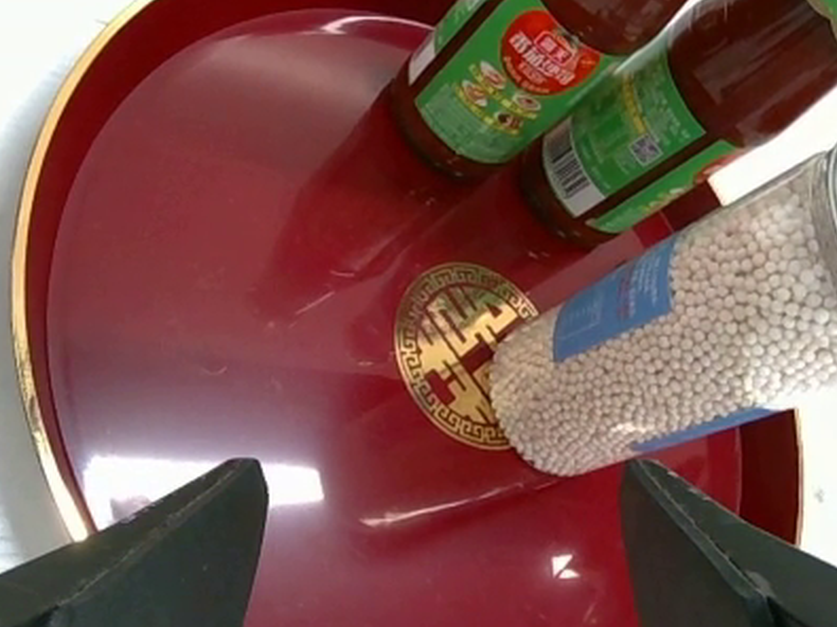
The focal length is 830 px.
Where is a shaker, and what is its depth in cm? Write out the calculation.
Position in the image: (736, 301)
Edge pixels: (704, 218), (787, 408)
Size in pixels = √((787 - 704)² + (408 - 218)²) = 207 px
Real size ≈ 5.5 cm
Distance from the camera = focal length · real size / size in pixels = 830 · 5.5 / 207 = 22.1 cm
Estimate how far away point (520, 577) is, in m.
0.276
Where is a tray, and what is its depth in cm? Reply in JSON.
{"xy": [43, 399], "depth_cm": 19.5}
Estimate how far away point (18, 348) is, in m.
0.187
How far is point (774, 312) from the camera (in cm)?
19.9
